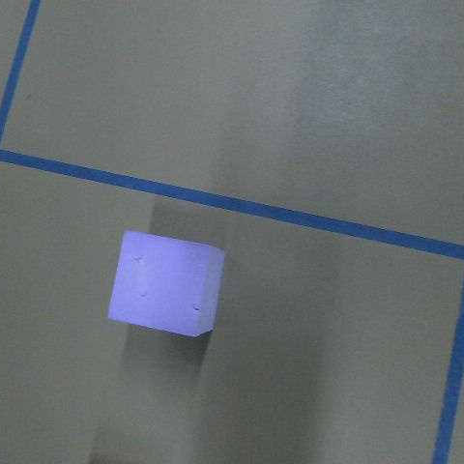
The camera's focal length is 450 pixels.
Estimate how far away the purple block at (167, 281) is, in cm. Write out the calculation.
Physical size ≈ 6.0 cm
Edges: (158, 328), (176, 239)
Size in the image = √((176 - 158)² + (328 - 239)²) = 91 px
Depth = focal length × physical size / size in the image = 450 × 6.0 / 91 = 29.7 cm
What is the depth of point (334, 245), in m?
0.342
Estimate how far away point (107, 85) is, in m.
0.389
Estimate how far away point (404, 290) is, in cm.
33.1
